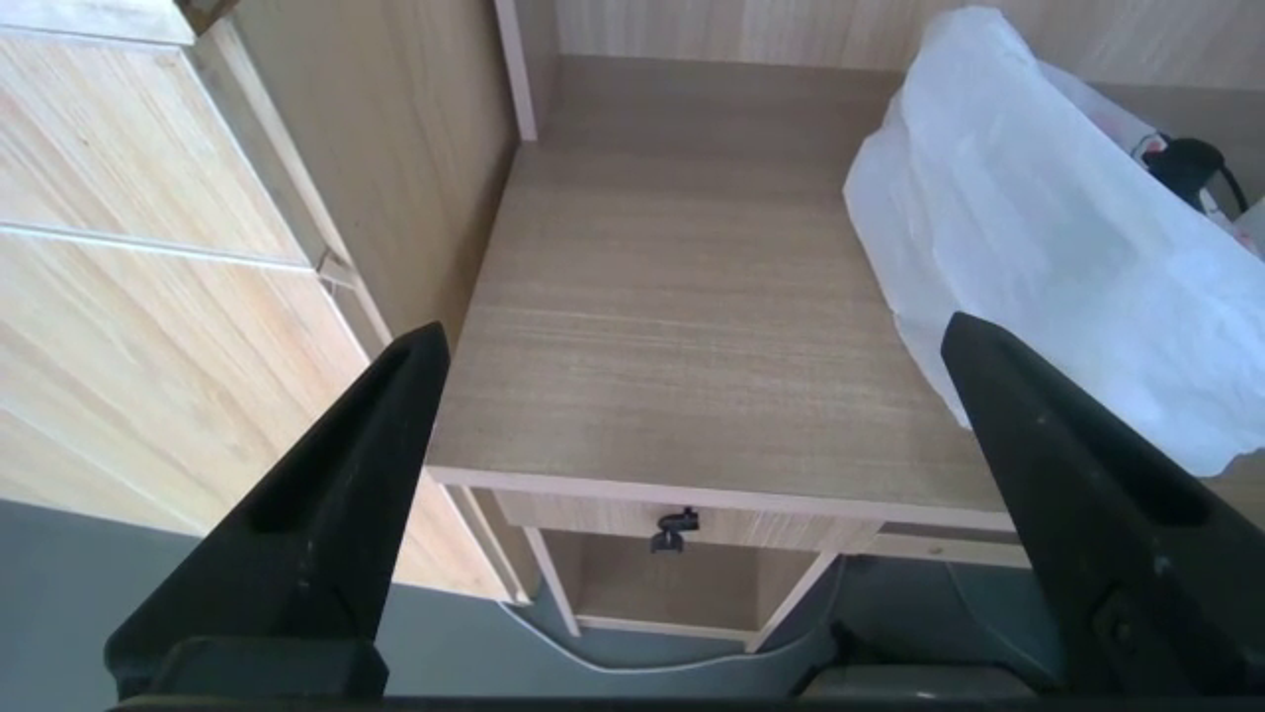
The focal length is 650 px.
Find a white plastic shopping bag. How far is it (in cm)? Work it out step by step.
Position in the image: (1024, 234)
Edges: (884, 120), (1230, 459)
Span in pixels = √((1230 − 884)² + (459 − 120)²) = 484 px
Real span ≈ 28.8 cm
Distance from the camera = focal length × real span ÷ span in pixels = 650 × 28.8 ÷ 484 = 38.7 cm
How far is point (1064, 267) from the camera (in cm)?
33.6
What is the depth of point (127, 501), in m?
0.785
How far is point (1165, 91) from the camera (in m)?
0.614
